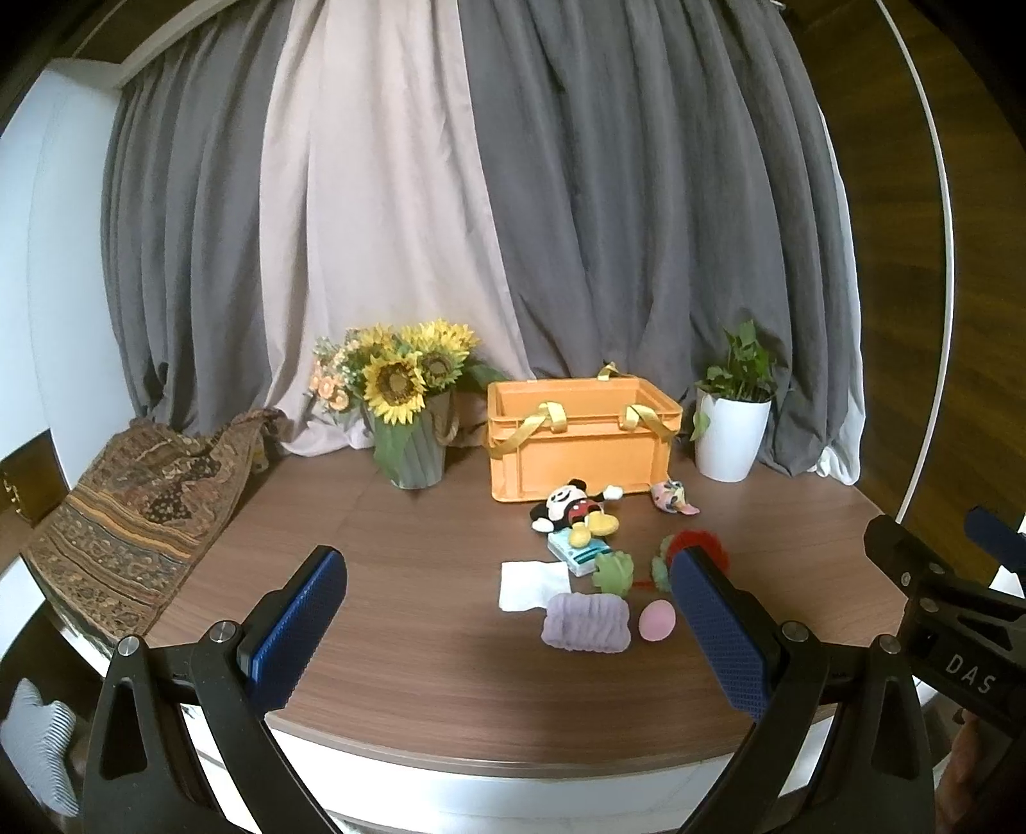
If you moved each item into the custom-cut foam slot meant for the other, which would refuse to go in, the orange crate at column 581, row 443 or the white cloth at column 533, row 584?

the orange crate

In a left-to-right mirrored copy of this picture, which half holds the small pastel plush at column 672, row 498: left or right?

left

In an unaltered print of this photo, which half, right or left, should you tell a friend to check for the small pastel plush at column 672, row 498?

right

